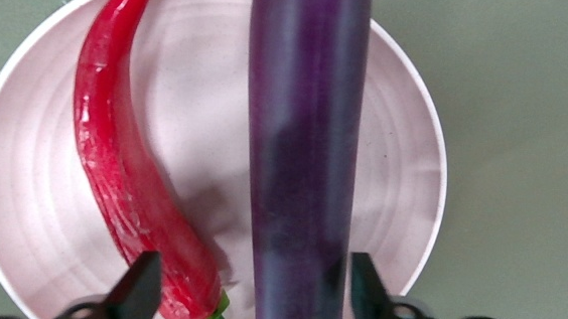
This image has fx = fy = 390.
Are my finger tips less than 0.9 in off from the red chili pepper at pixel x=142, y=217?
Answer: no
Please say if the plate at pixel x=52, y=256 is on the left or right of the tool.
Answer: left
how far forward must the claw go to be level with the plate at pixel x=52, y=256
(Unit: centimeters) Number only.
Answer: 0.9
